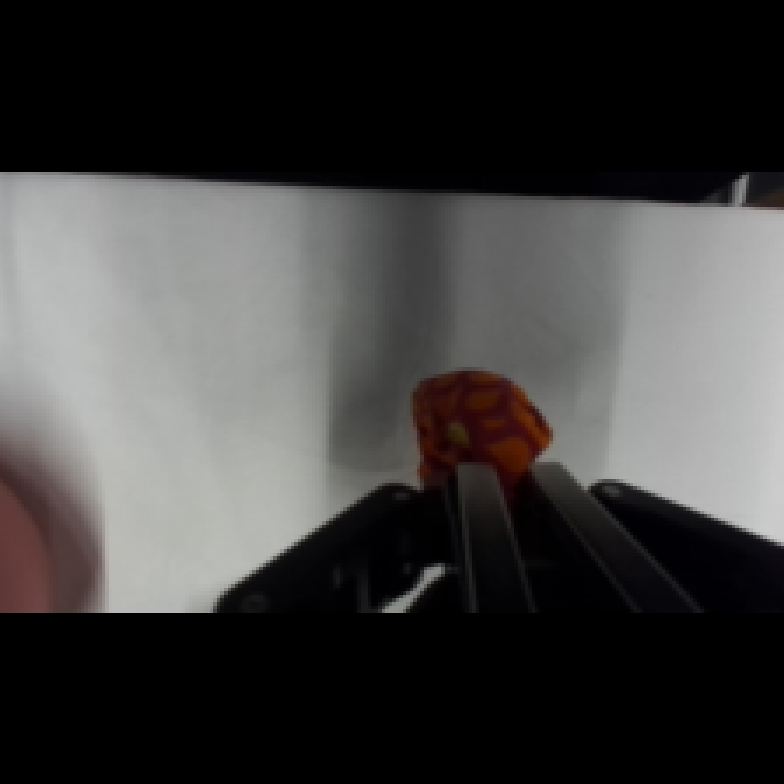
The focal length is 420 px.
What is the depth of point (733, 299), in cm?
20.2
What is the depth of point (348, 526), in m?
0.10
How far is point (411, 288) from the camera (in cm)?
19.6
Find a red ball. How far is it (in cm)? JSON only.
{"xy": [477, 425], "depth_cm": 13.1}
